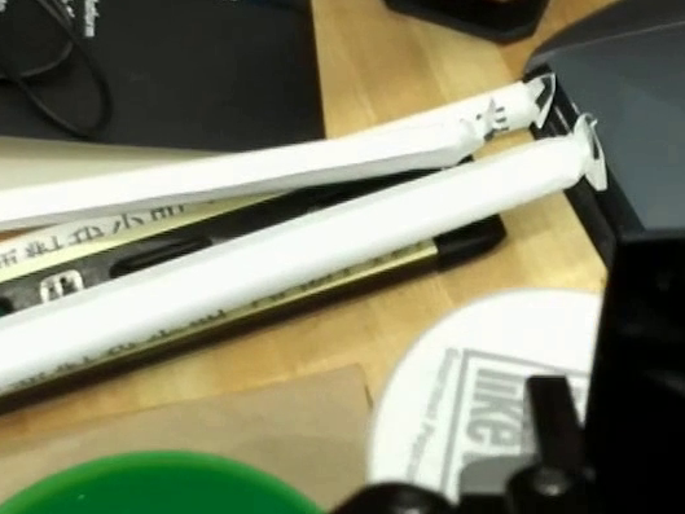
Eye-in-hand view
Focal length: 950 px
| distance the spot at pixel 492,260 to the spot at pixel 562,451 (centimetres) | 18.6 |
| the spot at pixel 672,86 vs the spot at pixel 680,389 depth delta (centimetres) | 18.6 |
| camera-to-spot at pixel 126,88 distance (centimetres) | 33.5 |
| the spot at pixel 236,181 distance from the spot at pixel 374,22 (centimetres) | 10.6 |
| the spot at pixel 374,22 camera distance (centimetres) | 37.1 |
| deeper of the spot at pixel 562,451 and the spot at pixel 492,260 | spot at pixel 492,260 |
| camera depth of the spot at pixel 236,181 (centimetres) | 30.2 |
